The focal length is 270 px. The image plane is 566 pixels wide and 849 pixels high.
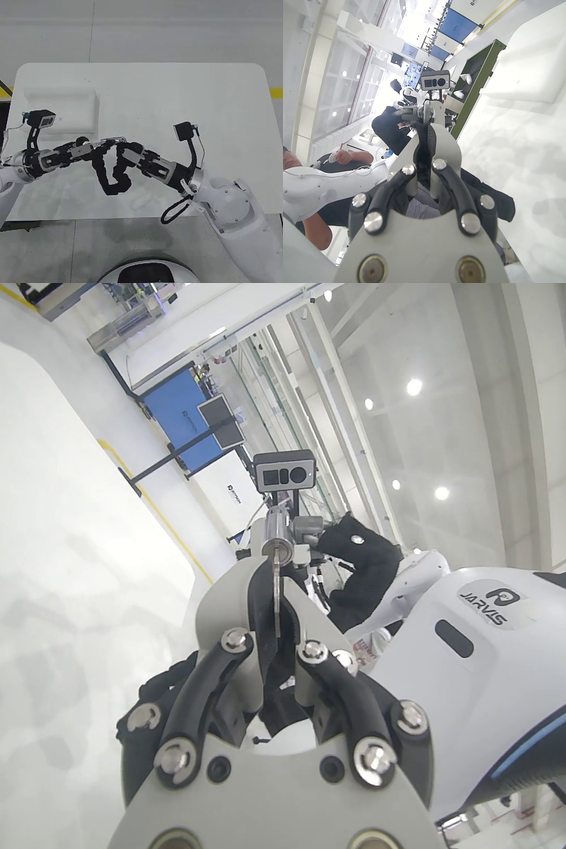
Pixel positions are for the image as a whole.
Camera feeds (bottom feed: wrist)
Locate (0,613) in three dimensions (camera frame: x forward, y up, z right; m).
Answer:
(0.227, -0.043, -0.262)

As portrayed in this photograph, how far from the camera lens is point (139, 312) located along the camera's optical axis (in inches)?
136.71

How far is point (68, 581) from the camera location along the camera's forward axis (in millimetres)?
324

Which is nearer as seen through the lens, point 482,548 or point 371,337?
point 371,337

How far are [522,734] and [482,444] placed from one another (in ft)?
16.21

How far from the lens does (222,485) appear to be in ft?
15.16

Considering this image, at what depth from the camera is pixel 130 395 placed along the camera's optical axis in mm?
3931

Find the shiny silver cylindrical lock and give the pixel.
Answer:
(276, 537)

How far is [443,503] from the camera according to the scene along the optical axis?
499.8 cm

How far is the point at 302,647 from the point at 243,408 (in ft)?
19.73

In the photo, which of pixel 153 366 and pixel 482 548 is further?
pixel 482 548

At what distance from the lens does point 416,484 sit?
516.7cm

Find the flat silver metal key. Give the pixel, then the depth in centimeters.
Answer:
(276, 600), 12.2 centimeters

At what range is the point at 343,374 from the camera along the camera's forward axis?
469.8 centimetres

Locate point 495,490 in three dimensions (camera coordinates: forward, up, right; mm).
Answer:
(4190, 1183, 3306)

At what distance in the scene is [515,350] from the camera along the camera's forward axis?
3104 millimetres

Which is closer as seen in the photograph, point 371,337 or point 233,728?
point 233,728

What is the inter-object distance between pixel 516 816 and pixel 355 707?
24.762 feet

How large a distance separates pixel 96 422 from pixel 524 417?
16.614 feet
